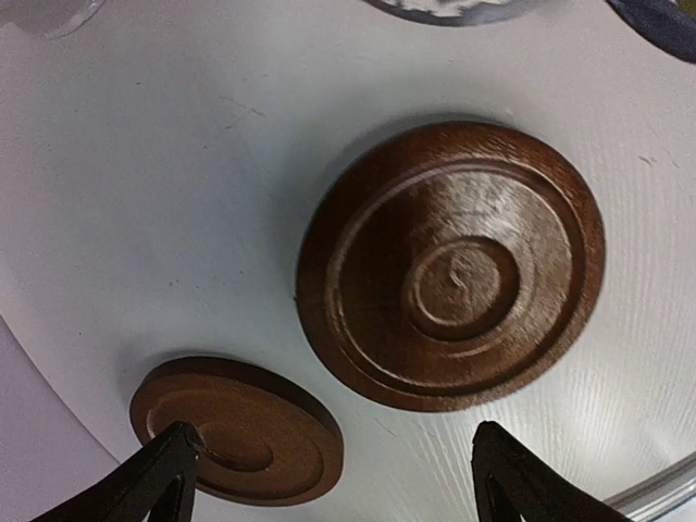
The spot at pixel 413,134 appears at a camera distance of 0.099 m.
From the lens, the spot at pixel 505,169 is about 0.101 m away.
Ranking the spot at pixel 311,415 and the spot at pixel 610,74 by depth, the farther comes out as the spot at pixel 311,415.
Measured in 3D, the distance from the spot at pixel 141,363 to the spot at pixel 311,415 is 0.083 m.
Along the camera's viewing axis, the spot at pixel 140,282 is 0.134 m out.
